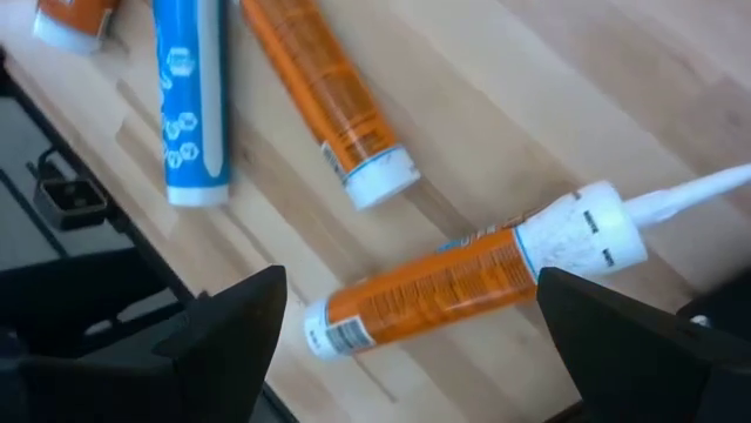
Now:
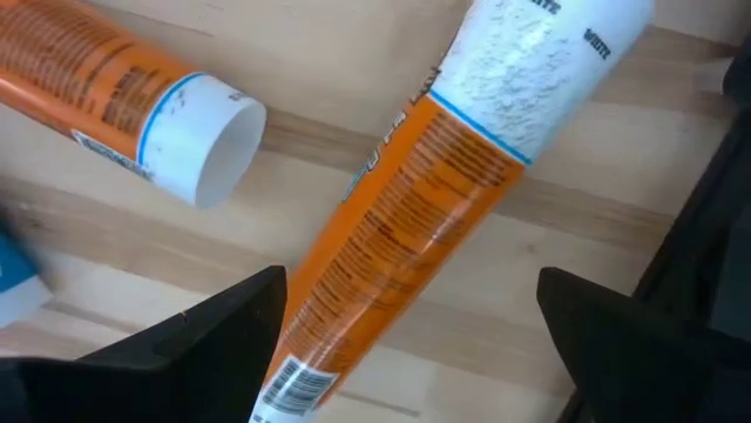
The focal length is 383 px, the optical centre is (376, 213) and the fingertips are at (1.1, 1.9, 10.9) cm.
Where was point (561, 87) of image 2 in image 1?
[580, 267]
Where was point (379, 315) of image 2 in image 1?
[418, 324]
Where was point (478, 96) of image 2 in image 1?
[537, 247]
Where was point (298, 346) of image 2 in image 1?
[366, 313]
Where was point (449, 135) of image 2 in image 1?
[512, 256]
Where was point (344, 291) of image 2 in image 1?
[410, 299]
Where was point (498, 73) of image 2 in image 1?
[553, 242]
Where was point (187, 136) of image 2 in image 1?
[380, 179]
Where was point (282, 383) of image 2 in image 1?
[342, 328]
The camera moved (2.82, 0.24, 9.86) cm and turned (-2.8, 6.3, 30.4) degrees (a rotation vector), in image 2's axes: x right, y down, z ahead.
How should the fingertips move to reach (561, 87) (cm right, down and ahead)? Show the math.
Same point in image 1: (580, 267)
Lens distortion: small
With the camera's turn undone = (580, 267) rotated by (2.8, -6.3, -30.4) degrees = (525, 152)
Shift in y = 152 - 87 = 65 px
Pixels from centre = 152 - 213 = -61 px
Depth = (focal length · move down - pixels from centre · move ahead) / shift = (383 · 0.24 - (-61) · 9.86) / 65 = (91.92 - (-601.46)) / 65 = 693.38 / 65 = 10.7 cm
Right of the camera = (x - centre x) · depth / focal length = (561 - 376) · 10.7 / 383 = 5.2 cm
Down from the camera = (y - centre y) · depth / focal length = (87 - 213) · 10.7 / 383 = -3.5 cm
Offset = (right, down, depth) - fingertips = (5.2, -3.5, 10.7) - (1.1, 1.9, 10.9) = (4.1, -5.4, -0.2) cm
Between the fingers? no
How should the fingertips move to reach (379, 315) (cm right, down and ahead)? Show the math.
Same point in image 1: (418, 324)
Lens distortion: small
With the camera's turn undone = (418, 324) rotated by (2.8, -6.3, -30.4) degrees = (422, 279)
Shift in x = 422 - 379 = 43 px
Pixels from centre = 422 - 376 = 46 px
Depth = (focal length · move right - pixels from centre · move ahead) / shift = (383 · 2.82 - 46 · 9.86) / 43 = (1080.06 - 453.56) / 43 = 626.5 / 43 = 14.6 cm
Right of the camera = (x - centre x) · depth / focal length = (379 - 376) · 14.6 / 383 = 0.1 cm
Down from the camera = (y - centre y) · depth / focal length = (315 - 213) · 14.6 / 383 = 3.9 cm
Offset = (right, down, depth) - fingertips = (0.1, 3.9, 14.6) - (1.1, 1.9, 10.9) = (-1.0, 2.0, 3.7) cm
Between the fingers? no
